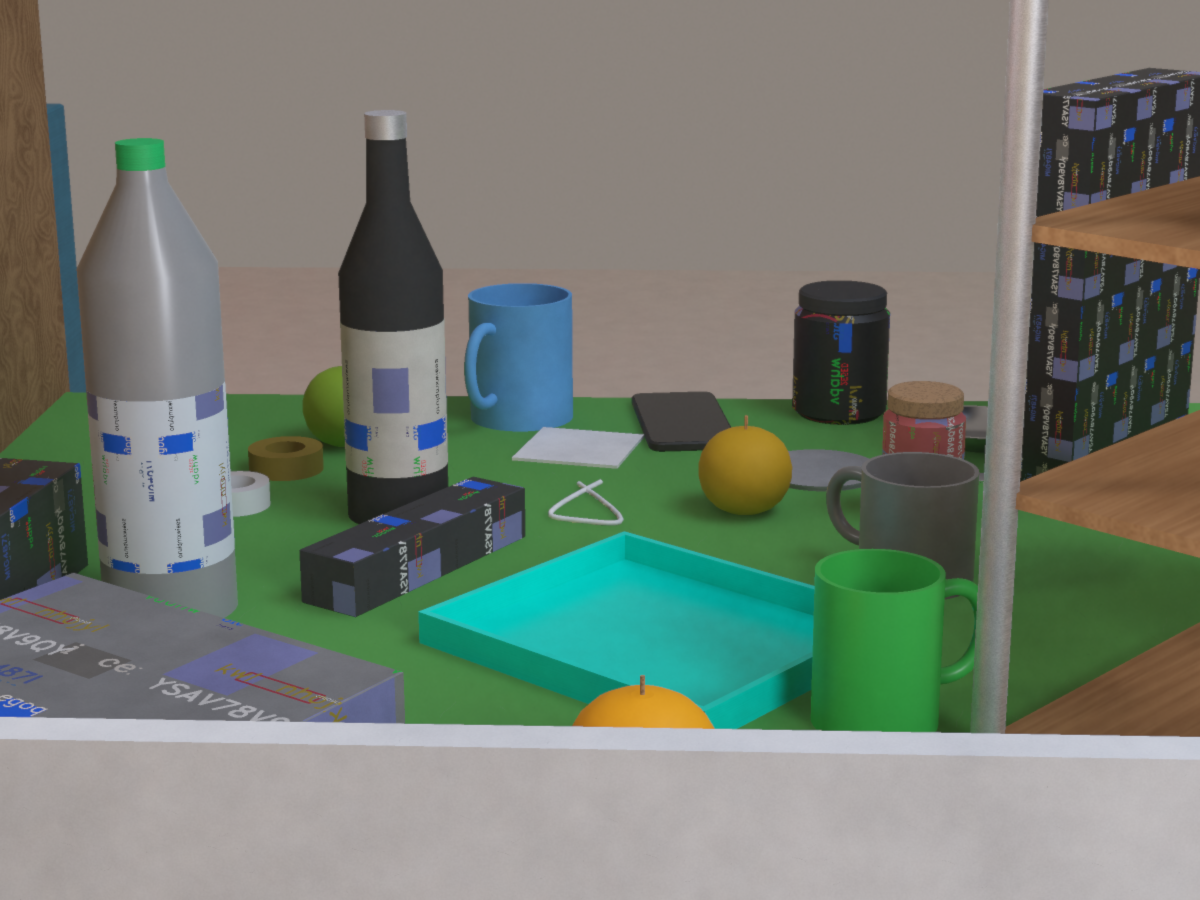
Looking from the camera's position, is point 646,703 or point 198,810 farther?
point 646,703

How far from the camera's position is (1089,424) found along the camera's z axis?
160.8cm

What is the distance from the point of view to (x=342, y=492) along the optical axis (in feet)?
5.332

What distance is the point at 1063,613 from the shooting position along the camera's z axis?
54.32 inches

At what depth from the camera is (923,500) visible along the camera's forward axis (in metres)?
1.380

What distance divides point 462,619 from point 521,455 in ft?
1.208

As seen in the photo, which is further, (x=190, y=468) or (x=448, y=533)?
(x=448, y=533)

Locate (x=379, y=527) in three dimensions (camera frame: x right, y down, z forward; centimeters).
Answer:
(-15.1, 5.3, 143.1)

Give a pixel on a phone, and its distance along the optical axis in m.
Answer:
[679, 419], 1.784 m

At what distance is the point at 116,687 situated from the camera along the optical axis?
112.4 cm

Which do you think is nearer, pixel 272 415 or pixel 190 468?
pixel 190 468

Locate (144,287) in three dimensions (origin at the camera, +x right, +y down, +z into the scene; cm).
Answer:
(-28.0, -10.0, 128.7)

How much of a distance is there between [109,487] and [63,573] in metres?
0.129

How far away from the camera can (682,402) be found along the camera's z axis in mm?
1834

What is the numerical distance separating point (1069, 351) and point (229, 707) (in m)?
0.757

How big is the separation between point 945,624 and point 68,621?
0.554 m

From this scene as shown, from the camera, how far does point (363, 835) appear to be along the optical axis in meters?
0.814

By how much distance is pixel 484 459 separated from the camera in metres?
1.705
